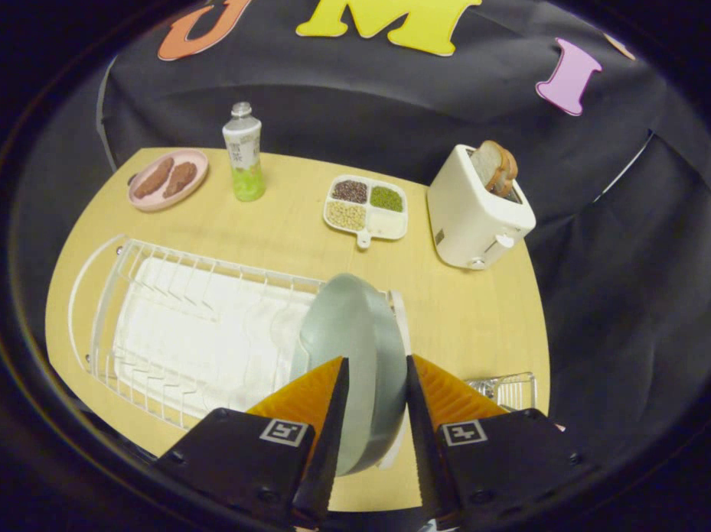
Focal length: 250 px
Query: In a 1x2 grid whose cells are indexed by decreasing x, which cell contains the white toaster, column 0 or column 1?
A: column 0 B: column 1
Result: A
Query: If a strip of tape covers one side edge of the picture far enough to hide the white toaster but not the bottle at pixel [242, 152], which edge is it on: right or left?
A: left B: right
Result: B
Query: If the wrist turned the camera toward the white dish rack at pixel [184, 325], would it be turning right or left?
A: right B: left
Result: B
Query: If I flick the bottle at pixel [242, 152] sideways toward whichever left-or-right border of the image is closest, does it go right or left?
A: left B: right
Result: A
